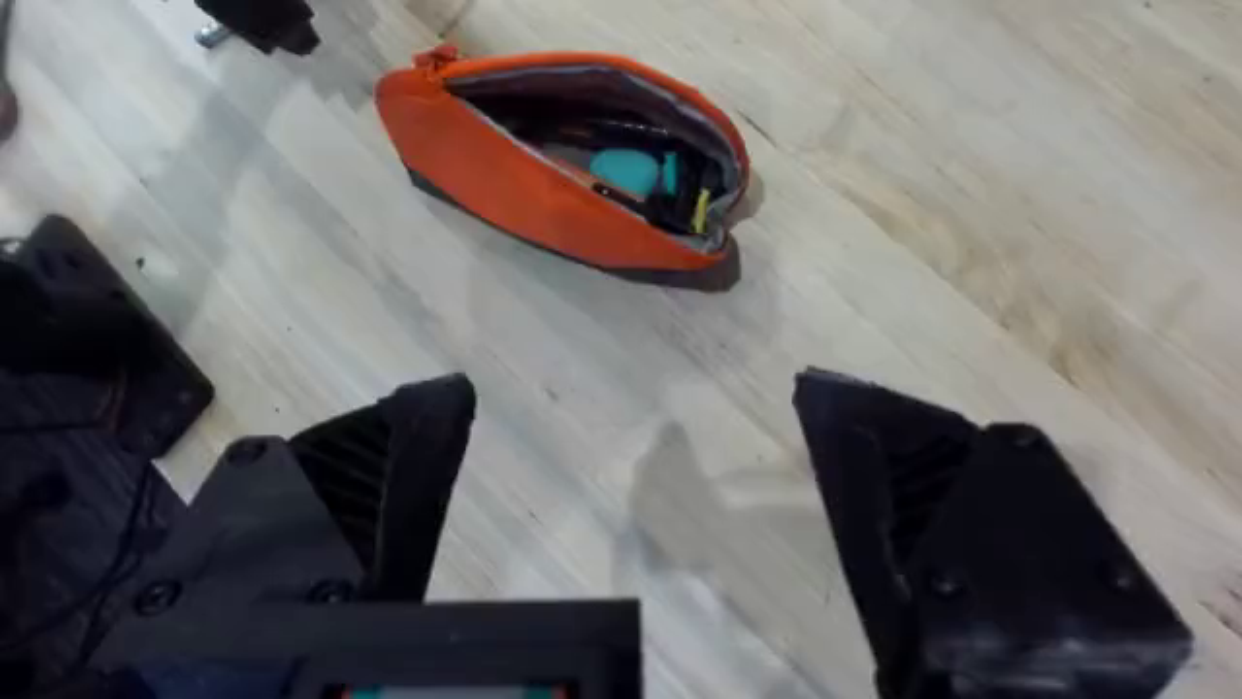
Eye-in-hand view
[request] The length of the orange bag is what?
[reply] about 21.3 cm
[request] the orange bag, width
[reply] about 11.1 cm
